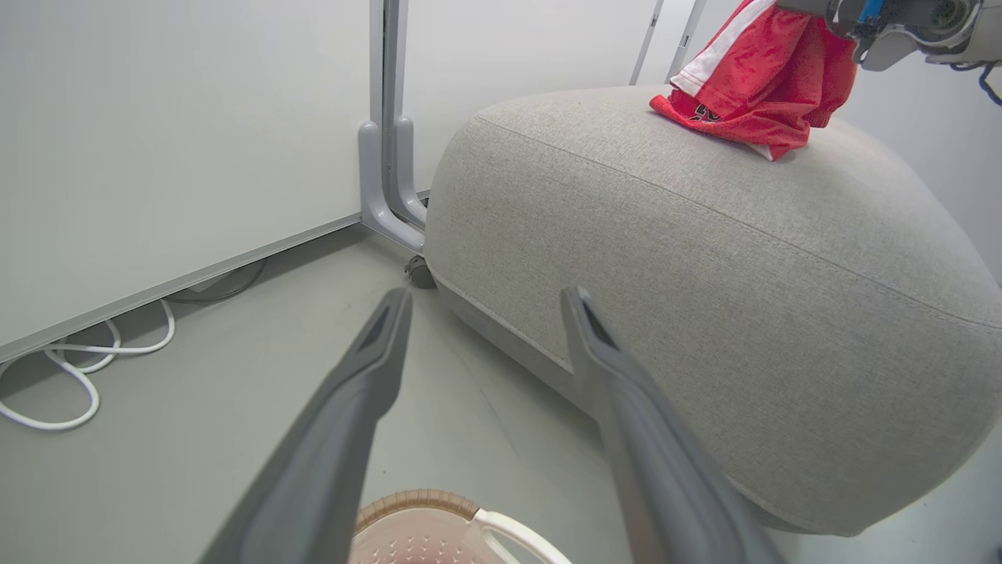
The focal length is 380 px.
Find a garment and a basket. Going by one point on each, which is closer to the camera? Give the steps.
Garment: at (763, 84), depth: about 35.0 cm
Basket: at (423, 526), depth: about 27.4 cm
Comparison: 27.4 < 35.0
Closer: basket
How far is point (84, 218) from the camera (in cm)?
38.0
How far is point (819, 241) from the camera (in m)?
0.28
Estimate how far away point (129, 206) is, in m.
0.41
